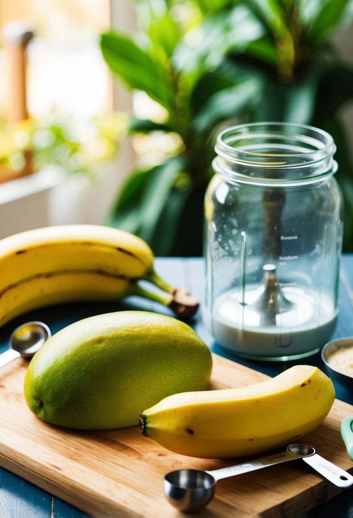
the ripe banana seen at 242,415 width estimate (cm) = 3.9
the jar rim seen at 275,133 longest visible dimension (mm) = 91
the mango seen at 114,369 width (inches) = 2.8
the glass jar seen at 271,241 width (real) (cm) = 9.9
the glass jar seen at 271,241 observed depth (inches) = 27.8
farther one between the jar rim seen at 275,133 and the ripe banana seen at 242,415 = jar rim
